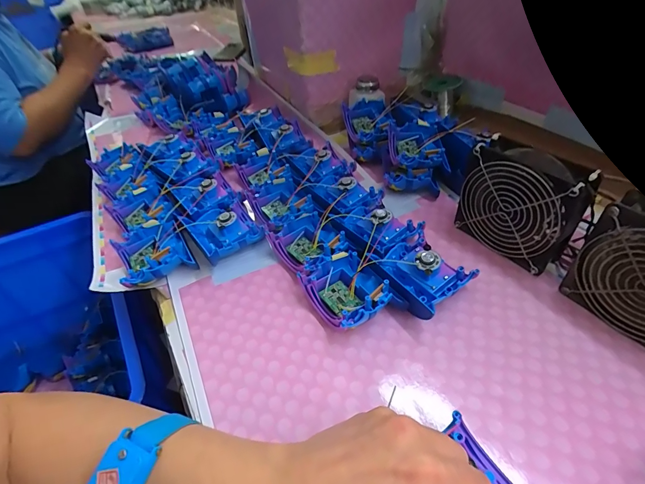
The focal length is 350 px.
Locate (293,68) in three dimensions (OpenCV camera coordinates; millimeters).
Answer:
(-51, -307, 624)

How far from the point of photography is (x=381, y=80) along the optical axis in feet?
2.220

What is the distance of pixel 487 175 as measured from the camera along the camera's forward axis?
1.282 ft

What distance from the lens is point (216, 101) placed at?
0.709 metres

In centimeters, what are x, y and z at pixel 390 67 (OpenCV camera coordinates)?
(12.8, -32.9, 66.5)

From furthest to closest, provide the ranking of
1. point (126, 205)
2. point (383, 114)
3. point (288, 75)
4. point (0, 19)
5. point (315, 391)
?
1. point (0, 19)
2. point (288, 75)
3. point (383, 114)
4. point (126, 205)
5. point (315, 391)

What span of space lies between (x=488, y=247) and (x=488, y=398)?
19.1 centimetres

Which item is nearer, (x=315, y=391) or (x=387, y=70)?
(x=315, y=391)

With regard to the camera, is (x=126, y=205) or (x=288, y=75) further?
(x=288, y=75)

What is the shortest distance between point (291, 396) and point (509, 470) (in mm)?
178

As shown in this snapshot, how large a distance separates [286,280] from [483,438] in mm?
246

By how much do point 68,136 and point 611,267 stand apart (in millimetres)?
1173

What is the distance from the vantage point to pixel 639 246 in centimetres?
29.9

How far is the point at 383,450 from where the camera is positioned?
0.176m

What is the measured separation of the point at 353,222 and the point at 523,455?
0.936ft

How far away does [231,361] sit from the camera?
342mm

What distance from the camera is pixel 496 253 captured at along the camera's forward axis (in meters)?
0.425

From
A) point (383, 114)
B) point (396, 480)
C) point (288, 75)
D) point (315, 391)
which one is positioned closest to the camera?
point (396, 480)

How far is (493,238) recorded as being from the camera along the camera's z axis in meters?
0.423

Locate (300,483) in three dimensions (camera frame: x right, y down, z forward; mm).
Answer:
(-11, 120, 175)

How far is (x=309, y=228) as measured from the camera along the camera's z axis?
44.2cm

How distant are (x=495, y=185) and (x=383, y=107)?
277 mm

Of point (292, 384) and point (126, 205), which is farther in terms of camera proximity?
point (126, 205)
